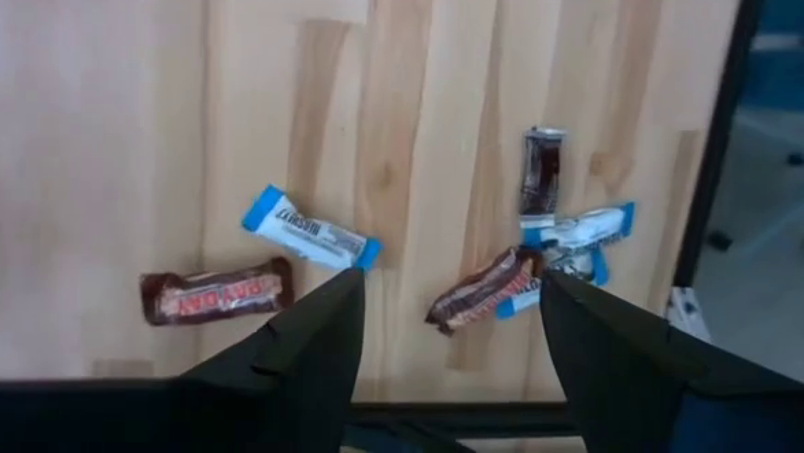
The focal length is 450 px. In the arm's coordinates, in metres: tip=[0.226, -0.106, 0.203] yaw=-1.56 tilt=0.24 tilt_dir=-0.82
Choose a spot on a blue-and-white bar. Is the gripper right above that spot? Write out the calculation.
Blue-and-white bar: pixel (309, 228)
Where the gripper would land: (375, 183)
Error right in the image ≈ -0.046 m
Error up in the image ≈ -0.027 m
Image right, in the arm's axes = (cos(yaw), sin(yaw)) = (cos(-1.56), sin(-1.56)) = (0.011, -1.000)
Image up, in the arm's axes = (-sin(yaw), cos(yaw)) = (1.000, 0.011)
Move = error right × image right + error up × image up = -0.046 × (0.011, -1.000) + (-0.027) × (1.000, 0.011) = (-0.028, 0.046) m
New position = tip + move = (0.226, -0.106) + (-0.028, 0.046) = (0.198, -0.060) m
Distance to move = √((-0.028)² + 0.046²) = 0.054 m
Lined up (within 0.02 m)? 0.054 ≥ 0.02, so no
